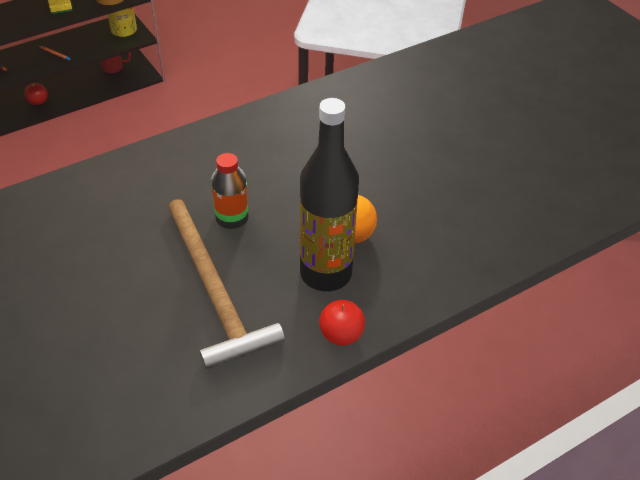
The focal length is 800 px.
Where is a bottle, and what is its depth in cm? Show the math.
Location: (328, 205)
Edges: (300, 195), (357, 195)
Apparent size = 357 − 300 = 57 px
Actual size ≈ 7.3 cm
Distance = focal length × actual size ÷ apparent size = 800 × 7.3 ÷ 57 = 102.5 cm
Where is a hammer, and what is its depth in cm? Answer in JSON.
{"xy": [220, 300], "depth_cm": 109.4}
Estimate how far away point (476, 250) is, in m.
1.200
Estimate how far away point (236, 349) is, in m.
1.043
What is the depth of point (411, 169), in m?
1.319
